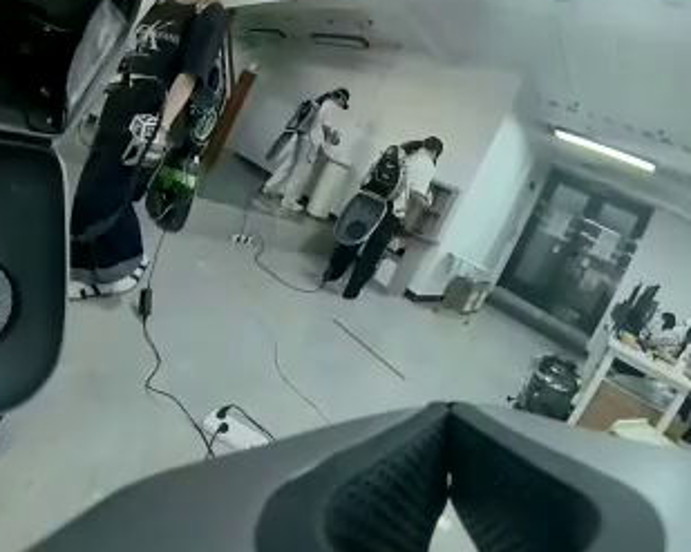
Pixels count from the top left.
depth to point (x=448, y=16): 266.6 centimeters
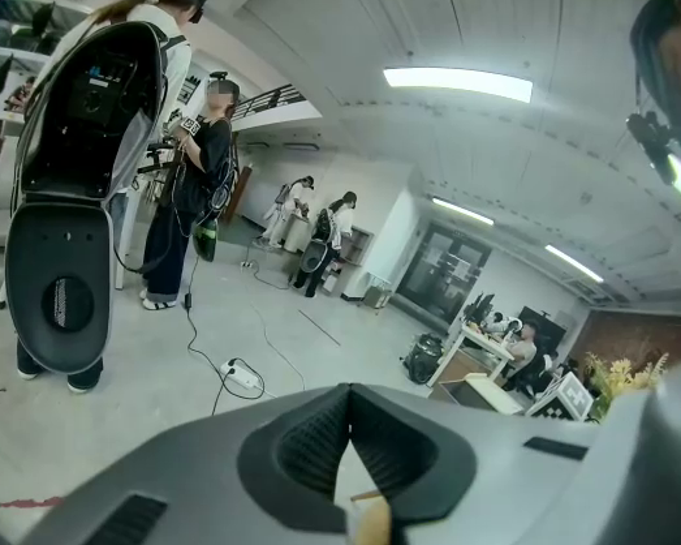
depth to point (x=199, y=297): 150.4 centimeters
